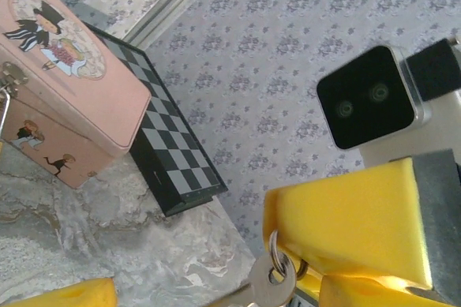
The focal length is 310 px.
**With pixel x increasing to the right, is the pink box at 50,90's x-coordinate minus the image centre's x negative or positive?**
Negative.

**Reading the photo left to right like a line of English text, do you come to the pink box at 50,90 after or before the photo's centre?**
Before.

